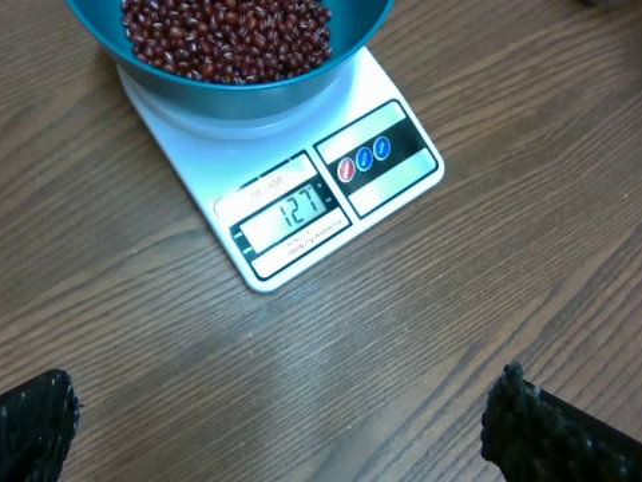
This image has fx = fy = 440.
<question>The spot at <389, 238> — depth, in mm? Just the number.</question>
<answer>290</answer>
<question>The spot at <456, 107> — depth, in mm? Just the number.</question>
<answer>323</answer>
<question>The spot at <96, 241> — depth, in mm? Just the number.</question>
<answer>257</answer>
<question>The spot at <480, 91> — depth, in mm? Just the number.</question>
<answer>330</answer>
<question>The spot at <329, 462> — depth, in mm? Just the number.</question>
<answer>252</answer>
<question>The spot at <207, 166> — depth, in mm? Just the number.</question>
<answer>258</answer>
